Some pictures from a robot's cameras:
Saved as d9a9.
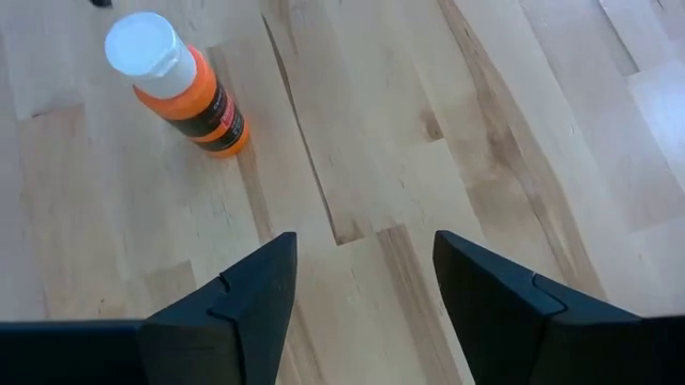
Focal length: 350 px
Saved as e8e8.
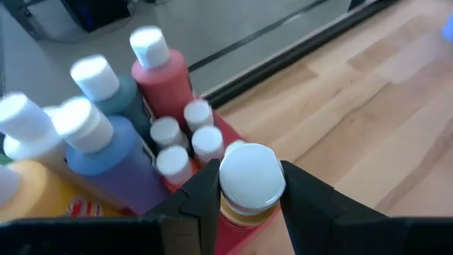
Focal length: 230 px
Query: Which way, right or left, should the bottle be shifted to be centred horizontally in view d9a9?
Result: Right
